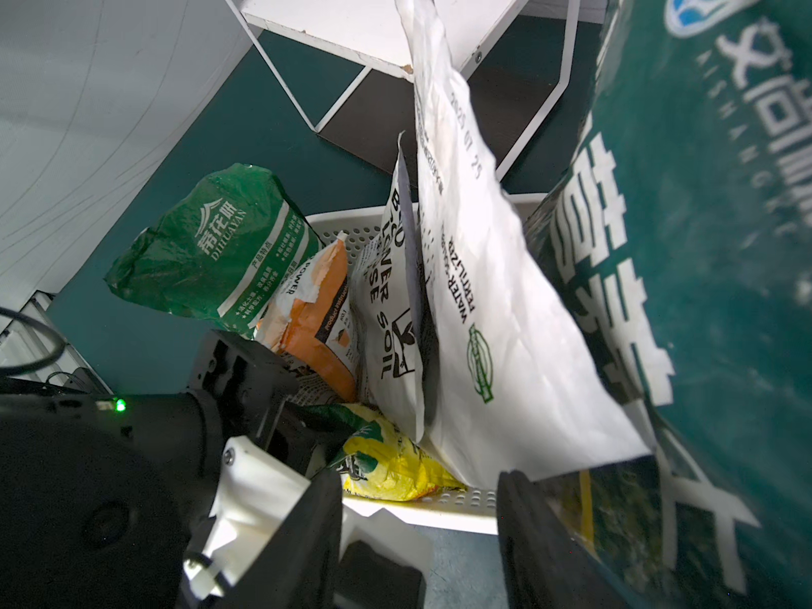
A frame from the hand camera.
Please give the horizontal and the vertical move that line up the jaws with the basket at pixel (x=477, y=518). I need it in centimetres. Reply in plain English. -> The gripper is lined up with the basket once it moves 4.8 cm right and 15.4 cm down.
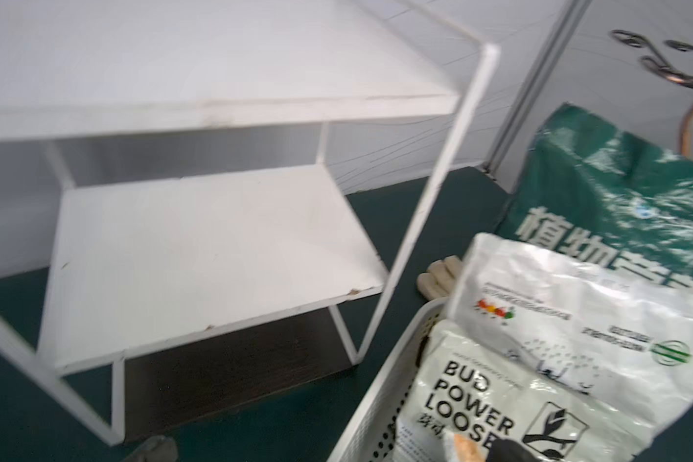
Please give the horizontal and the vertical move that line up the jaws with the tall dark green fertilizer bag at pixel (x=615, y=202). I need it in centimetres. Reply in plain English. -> The gripper is lined up with the tall dark green fertilizer bag once it moves 21.6 cm right and 1.9 cm up.
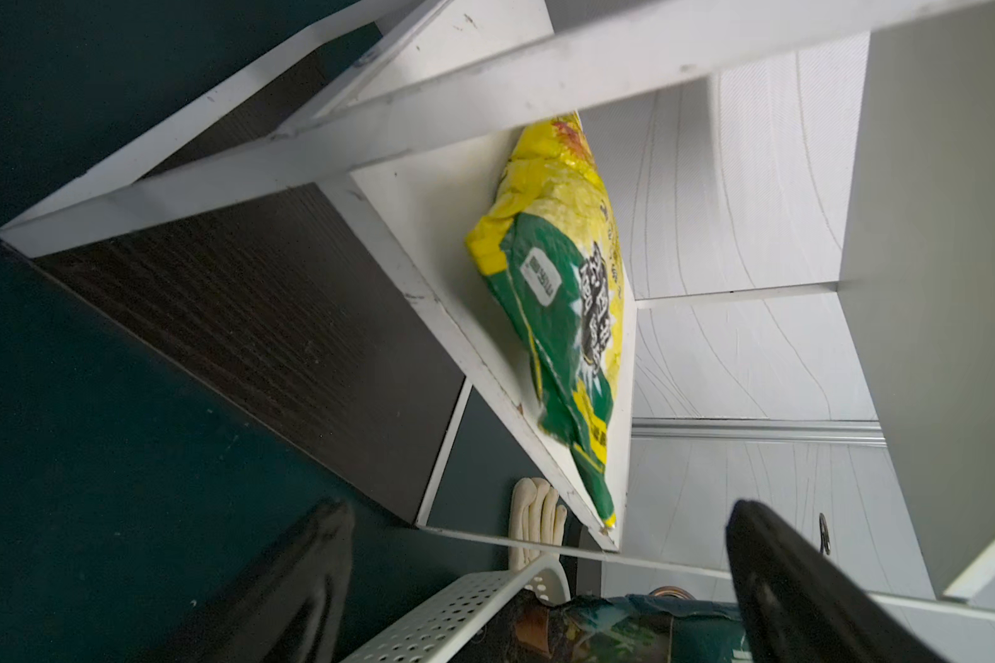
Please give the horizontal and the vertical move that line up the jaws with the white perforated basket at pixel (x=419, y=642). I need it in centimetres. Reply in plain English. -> The gripper is lined up with the white perforated basket once it moves 7.4 cm left and 21.3 cm down.
